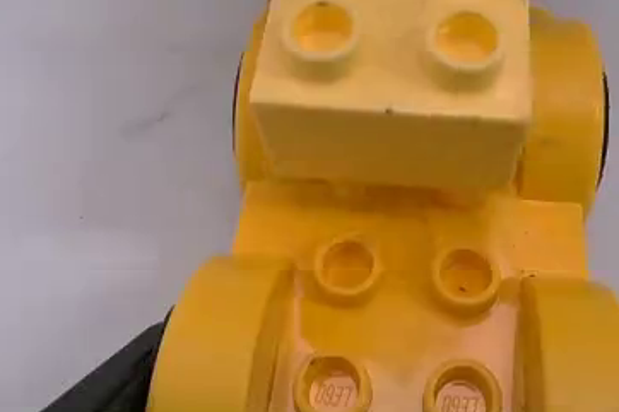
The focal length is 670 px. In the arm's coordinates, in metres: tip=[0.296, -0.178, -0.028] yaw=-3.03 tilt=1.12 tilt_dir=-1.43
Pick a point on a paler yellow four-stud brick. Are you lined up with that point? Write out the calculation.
Paler yellow four-stud brick: pixel (394, 147)
Going straight down, the gripper lands at: (394, 354)
Offset right in the picture ≈ 0.002 m
Offset up in the picture ≈ 0.016 m
Picture right, in the arm's axes = (cos(yaw), sin(yaw)) = (cos(-3.03), sin(-3.03)) = (-0.994, -0.111)
Picture up, in the arm's axes = (-sin(yaw), cos(yaw)) = (0.111, -0.994)
Move = offset right × picture right + offset up × picture up = 0.002 × (-0.994, -0.111) + 0.016 × (0.111, -0.994) = (0.000, -0.016) m
New position = tip + move = (0.296, -0.178) + (0.000, -0.016) = (0.296, -0.194) m
Distance to move = √(0.000² + (-0.016)²) = 0.016 m
Lined up (within 0.02 m)? 0.016 < 0.02, so yes
